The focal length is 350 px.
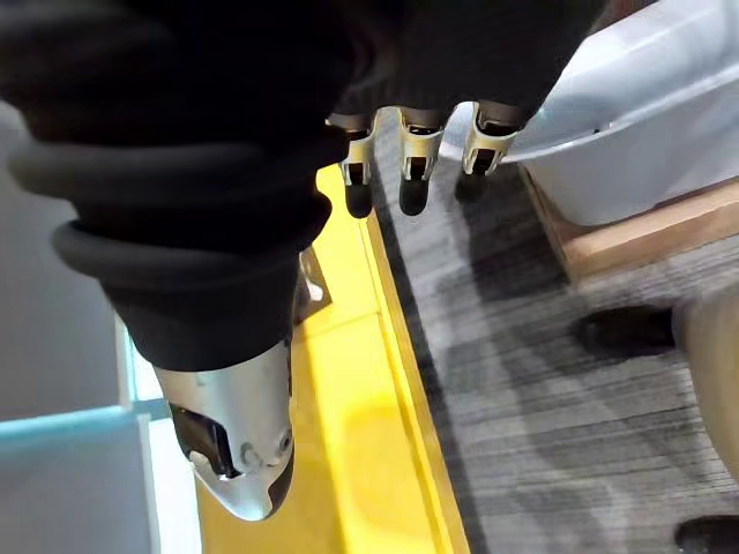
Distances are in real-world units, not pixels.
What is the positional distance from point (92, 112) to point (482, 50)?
5.5 cm

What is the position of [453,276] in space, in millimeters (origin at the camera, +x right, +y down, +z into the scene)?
(166, -24, 636)

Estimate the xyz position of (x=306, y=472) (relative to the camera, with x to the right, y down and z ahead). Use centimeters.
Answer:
(-7.2, 24.1, 46.1)

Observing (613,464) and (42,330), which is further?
(42,330)

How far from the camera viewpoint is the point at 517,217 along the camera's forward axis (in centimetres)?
59.1

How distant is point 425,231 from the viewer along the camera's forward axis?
67.4cm

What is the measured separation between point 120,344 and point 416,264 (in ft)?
2.613

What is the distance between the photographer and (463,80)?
6.2cm

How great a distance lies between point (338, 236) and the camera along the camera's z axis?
1.580ft

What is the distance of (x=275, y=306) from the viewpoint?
6.2 cm

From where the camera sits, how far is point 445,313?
0.634 meters

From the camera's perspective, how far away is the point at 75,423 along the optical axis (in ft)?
2.495

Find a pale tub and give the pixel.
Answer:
(647, 104)

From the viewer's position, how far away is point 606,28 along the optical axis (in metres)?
0.171

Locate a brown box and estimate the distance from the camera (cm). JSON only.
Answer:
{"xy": [647, 237], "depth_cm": 40.2}

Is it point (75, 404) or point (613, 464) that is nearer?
point (613, 464)

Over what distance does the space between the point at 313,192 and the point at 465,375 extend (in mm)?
596

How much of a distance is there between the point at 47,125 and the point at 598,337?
0.619 metres

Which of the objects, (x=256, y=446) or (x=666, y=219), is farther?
(x=666, y=219)
